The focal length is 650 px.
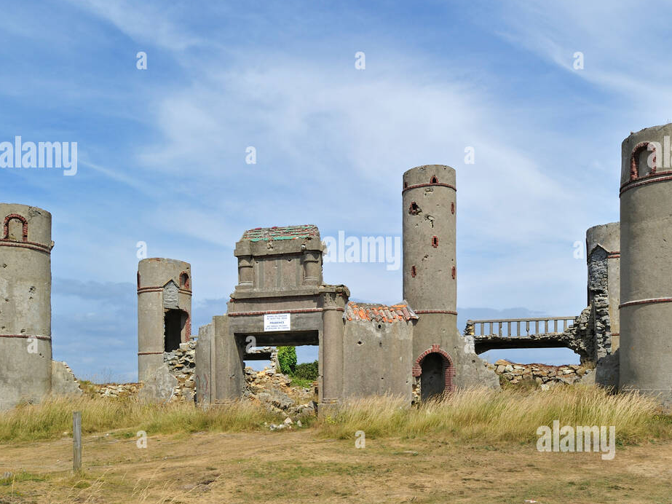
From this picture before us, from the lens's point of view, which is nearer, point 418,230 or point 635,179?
point 635,179

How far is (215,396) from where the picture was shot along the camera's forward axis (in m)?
18.3

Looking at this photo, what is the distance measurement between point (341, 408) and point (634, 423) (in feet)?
23.5

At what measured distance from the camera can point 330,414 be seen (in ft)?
55.5

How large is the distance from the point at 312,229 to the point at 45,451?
8.67m

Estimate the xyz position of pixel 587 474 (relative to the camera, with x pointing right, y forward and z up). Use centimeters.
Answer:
(415, 1032, -366)

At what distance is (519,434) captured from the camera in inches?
525

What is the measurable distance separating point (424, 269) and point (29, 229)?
42.4ft

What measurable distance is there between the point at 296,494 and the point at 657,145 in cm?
1346

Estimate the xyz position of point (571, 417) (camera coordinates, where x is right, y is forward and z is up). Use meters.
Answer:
(5.10, 13.66, -3.59)

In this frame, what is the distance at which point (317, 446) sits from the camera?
1355cm

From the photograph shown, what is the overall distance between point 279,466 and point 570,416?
6563mm

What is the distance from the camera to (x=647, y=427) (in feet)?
45.7

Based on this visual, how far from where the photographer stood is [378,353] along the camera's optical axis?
1865cm

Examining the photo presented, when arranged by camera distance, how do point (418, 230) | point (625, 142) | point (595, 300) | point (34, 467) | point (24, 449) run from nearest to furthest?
point (34, 467), point (24, 449), point (625, 142), point (418, 230), point (595, 300)

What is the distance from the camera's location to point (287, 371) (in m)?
36.2

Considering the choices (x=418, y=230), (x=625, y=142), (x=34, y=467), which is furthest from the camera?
(x=418, y=230)

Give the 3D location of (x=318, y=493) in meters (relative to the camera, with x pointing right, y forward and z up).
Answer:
(-0.26, 9.48, -3.60)

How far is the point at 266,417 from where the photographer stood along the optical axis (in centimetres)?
1715

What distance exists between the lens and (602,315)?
2668cm

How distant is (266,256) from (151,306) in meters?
12.9

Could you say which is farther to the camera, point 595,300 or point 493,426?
point 595,300
